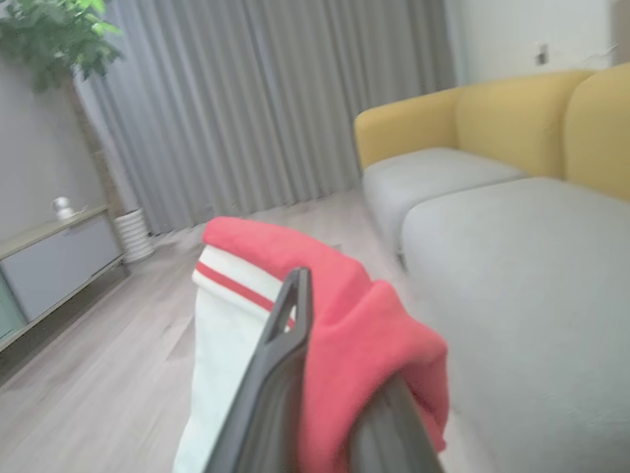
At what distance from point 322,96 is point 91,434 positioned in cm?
300.0

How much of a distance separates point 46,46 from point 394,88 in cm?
254.3

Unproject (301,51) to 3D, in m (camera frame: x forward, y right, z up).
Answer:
(3.368, -0.114, 1.543)

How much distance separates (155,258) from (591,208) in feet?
9.178

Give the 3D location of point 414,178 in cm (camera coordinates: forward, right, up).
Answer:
(184.1, 45.4, 26.6)

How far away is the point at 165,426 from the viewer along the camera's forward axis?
46.11 inches

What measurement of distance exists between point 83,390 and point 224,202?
8.000ft

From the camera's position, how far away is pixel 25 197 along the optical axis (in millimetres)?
2407

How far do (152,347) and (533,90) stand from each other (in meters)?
1.872

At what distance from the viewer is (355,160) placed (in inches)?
142.05

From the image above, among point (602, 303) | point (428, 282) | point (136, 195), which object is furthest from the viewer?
point (136, 195)

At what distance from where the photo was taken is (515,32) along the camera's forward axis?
7.313ft

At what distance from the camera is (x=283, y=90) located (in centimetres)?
346.2

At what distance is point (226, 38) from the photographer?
3344mm

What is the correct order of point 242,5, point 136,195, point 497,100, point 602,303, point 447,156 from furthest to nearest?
point 136,195 → point 242,5 → point 447,156 → point 497,100 → point 602,303

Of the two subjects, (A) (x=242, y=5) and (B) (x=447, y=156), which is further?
(A) (x=242, y=5)

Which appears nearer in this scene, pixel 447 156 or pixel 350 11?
pixel 447 156

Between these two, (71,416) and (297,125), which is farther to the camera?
(297,125)

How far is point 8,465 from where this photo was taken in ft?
3.784

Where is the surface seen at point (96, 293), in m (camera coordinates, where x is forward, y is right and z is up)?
(2.544, -1.398, -0.367)

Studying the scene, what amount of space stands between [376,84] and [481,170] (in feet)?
6.735

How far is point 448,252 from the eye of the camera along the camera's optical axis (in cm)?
104.3

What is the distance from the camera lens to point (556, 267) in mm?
777
